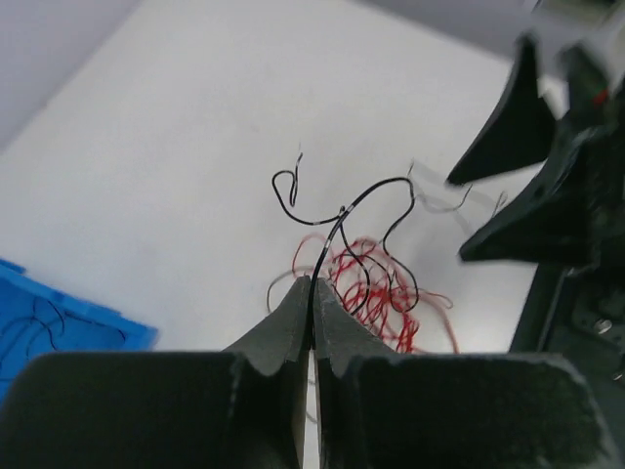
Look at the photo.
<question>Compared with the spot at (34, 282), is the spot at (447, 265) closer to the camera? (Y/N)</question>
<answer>N</answer>
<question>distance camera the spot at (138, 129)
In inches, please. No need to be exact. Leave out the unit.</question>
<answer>21</answer>
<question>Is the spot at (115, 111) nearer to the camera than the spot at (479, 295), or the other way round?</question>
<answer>spot at (479, 295)</answer>
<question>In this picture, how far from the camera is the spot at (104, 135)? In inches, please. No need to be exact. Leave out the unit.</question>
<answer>21</answer>
